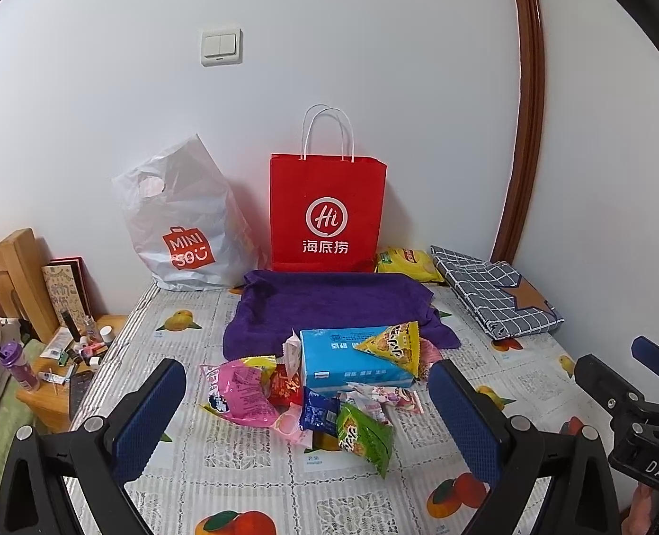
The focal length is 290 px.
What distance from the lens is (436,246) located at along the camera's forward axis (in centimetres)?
78.8

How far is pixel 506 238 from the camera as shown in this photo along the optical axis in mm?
769

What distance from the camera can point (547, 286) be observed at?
627 mm

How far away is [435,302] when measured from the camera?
0.610m

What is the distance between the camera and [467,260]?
0.773 metres

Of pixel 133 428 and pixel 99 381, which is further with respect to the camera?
pixel 99 381

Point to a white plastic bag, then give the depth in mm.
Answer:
(184, 234), 507 mm

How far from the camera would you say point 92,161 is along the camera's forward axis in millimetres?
509

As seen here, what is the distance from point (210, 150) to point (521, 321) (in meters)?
0.767

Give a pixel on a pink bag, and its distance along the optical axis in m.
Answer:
[236,390], 0.299 m

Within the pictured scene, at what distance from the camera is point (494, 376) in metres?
0.409

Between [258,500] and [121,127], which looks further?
[121,127]

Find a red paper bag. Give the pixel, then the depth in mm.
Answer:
[327,215], 581 mm

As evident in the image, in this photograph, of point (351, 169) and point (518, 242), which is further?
point (518, 242)

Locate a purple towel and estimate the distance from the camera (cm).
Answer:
(327, 305), 56.6 cm

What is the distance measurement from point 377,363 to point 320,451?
0.134 metres

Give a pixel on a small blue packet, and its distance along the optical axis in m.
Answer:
(318, 416), 0.298 m

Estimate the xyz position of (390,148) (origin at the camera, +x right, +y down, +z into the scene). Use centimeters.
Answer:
(14.6, -28.0, 63.8)

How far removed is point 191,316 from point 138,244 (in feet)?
0.638

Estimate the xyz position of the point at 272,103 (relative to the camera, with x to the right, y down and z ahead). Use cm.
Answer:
(-11.6, -35.3, 54.5)

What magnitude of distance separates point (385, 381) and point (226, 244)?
38.0 cm

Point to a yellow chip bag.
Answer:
(407, 262)

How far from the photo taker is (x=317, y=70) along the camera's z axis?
524mm
